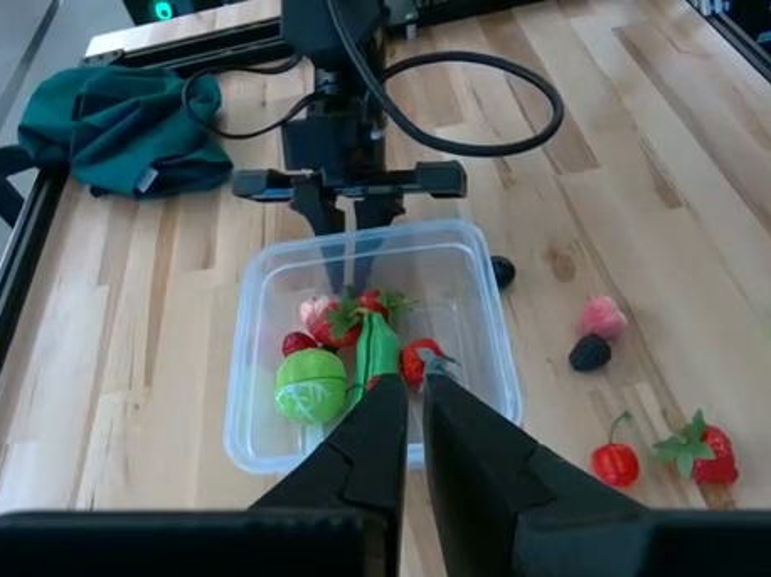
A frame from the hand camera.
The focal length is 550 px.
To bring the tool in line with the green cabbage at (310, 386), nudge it left.
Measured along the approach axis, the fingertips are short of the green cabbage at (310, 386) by 8.5 inches.
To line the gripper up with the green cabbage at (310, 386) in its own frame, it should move 2.0 inches left and 4.4 inches down.
